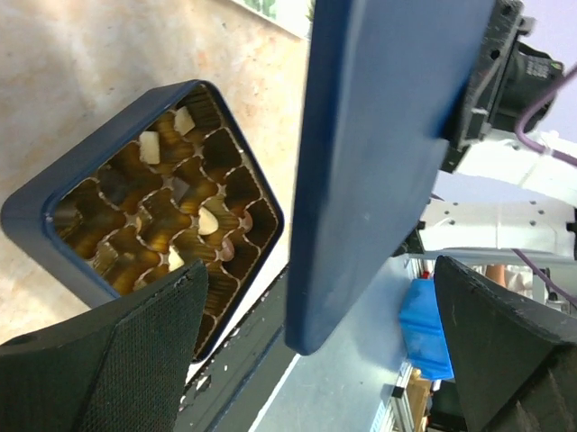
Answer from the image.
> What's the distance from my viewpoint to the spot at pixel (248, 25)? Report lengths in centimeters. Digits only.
46.8
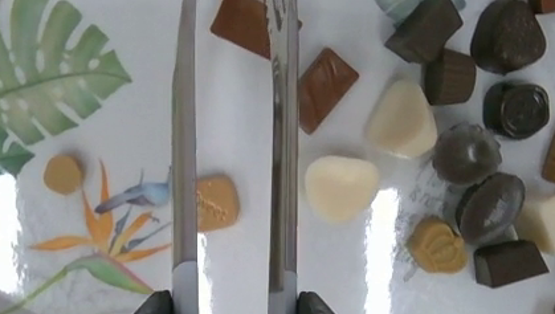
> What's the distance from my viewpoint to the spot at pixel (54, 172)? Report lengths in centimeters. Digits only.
26.9
